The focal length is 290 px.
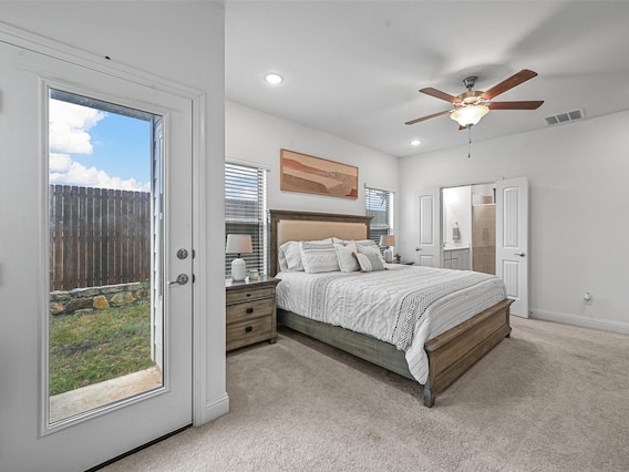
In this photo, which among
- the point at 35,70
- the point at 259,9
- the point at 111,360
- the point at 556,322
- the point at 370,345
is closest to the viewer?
the point at 35,70

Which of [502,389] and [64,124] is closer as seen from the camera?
[64,124]

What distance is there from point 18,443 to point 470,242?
7423 mm

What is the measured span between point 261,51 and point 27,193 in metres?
2.02

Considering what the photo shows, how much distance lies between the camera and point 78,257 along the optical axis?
1546 mm

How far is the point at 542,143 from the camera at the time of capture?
4.23 metres

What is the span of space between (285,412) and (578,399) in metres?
2.18

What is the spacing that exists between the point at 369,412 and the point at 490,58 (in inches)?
122

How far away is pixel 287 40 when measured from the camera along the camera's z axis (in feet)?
7.89

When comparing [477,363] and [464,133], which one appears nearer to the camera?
[477,363]

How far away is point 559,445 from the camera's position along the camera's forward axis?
1.65 metres

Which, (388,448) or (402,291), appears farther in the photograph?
(402,291)

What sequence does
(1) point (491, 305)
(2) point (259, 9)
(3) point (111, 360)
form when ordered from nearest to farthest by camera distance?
(3) point (111, 360)
(2) point (259, 9)
(1) point (491, 305)

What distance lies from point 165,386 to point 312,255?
7.21ft

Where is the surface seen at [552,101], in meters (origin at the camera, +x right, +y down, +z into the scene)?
(2.84, -1.60, 3.35)

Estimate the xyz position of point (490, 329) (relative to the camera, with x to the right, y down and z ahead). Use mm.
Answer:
(1827, 969, 2949)

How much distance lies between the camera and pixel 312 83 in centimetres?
313

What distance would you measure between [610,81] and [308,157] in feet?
11.6

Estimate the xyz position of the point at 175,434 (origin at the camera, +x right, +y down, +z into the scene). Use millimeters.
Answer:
(-847, 1217, 1819)

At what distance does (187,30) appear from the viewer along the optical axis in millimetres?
1875

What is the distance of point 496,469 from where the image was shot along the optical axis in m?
1.50

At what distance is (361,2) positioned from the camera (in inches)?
78.4

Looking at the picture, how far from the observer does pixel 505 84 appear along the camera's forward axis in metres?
2.33
